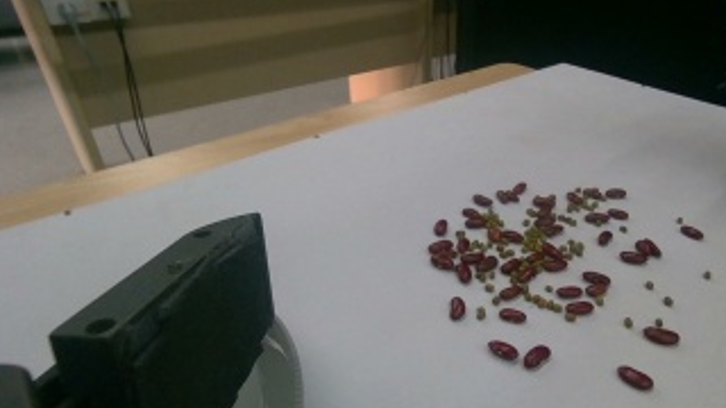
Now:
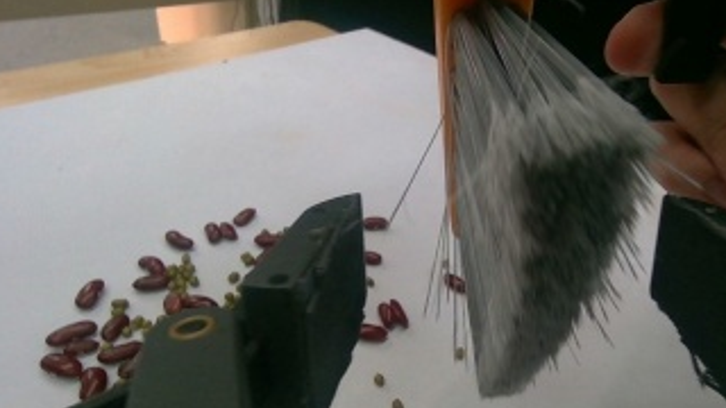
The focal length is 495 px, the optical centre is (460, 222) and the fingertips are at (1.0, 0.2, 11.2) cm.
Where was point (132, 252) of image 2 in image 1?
[455, 207]
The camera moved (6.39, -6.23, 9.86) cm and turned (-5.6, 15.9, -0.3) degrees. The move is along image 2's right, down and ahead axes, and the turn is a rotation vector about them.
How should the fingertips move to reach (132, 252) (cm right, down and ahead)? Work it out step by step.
In image 1: (455, 207)
Lens distortion: small
With the camera's turn undone = (455, 207) rotated by (5.6, -15.9, 0.3) degrees = (313, 156)
Disparity in x = 313 - 132 = 181 px
Pixels from centre = 313 - 460 = -147 px
Depth = (focal length × move right - pixels from centre × move ahead) / disparity = (495 × 6.39 - (-147) × 9.86) / 181 = (3163.05 - (-1449.42)) / 181 = 4612.47 / 181 = 25.5 cm
Right of the camera ≈ -17.1 cm
Down from the camera ≈ 1.6 cm
From the fingertips = (right, down, depth) - fingertips = (-17.1, 1.6, 25.5) - (1.0, 0.2, 11.2) = (-18.1, 1.4, 14.3) cm
Would closing now pinch that exact spot? no
